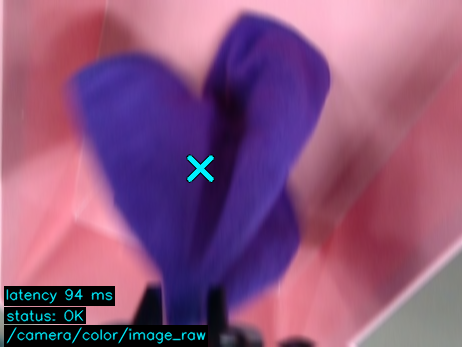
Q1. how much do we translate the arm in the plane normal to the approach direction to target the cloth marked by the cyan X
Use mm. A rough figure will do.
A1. Right 6 millimetres; up 58 millimetres

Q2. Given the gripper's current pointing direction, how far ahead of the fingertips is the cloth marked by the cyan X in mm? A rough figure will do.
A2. Approx. 20 millimetres

